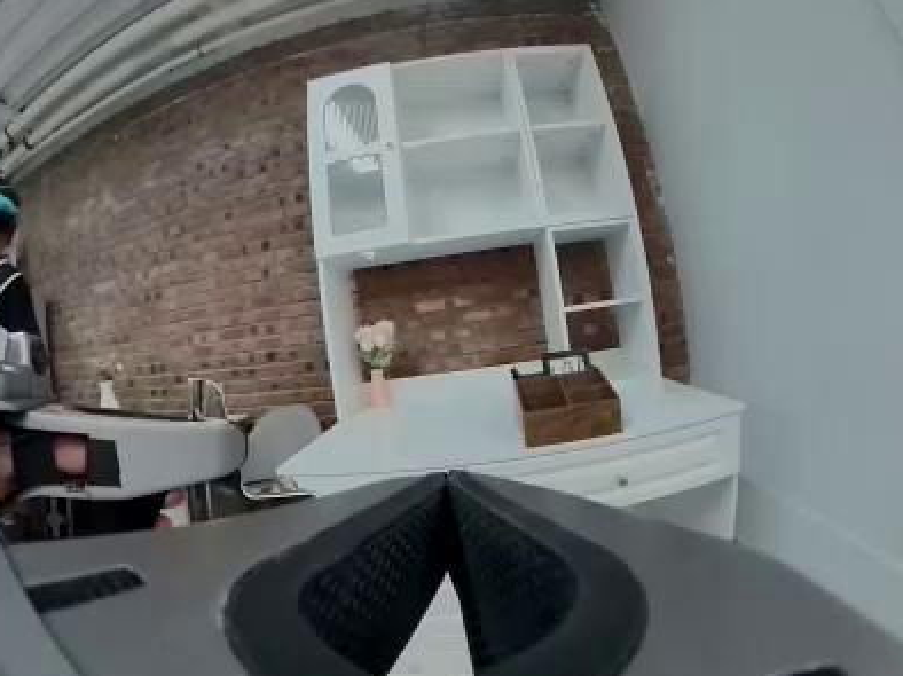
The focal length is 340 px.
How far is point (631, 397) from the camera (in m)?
0.83
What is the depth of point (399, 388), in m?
1.26
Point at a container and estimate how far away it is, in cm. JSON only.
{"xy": [567, 402], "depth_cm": 66.1}
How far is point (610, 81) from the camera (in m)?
1.33
